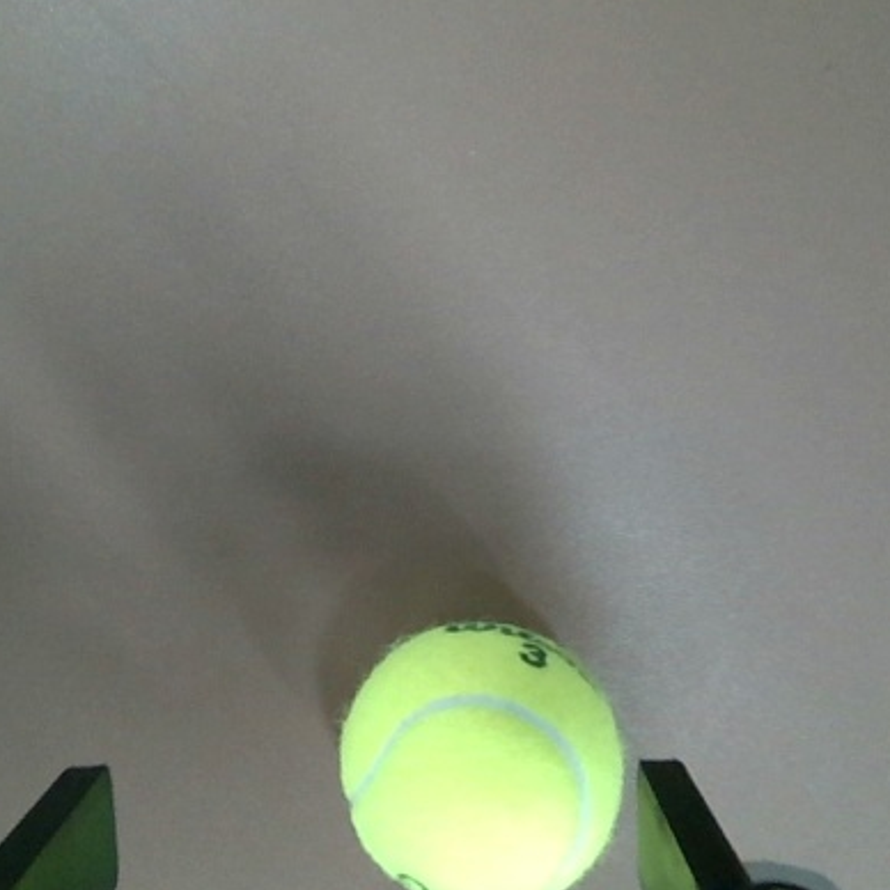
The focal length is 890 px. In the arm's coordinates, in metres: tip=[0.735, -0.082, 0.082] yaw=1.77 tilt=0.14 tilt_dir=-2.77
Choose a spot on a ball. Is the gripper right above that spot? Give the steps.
Ball: pixel (482, 764)
Where the gripper would land: (386, 738)
Error right in the image ≈ 0.021 m
Error up in the image ≈ -0.003 m
Image right, in the arm's axes = (cos(yaw), sin(yaw)) = (cos(1.77), sin(1.77)) = (-0.198, 0.980)
Image up, in the arm's axes = (-sin(yaw), cos(yaw)) = (-0.980, -0.198)
Move = error right · image right + error up · image up = 0.021 · (-0.198, 0.980) + (-0.003) · (-0.980, -0.198) = (-0.001, 0.021) m
Goal = tip + move = (0.735, -0.082) + (-0.001, 0.021) = (0.734, -0.061) m
Length of the move = √((-0.001)² + 0.021²) = 0.021 m
Lined up (within 0.02 m)? 0.021 ≥ 0.02, so no
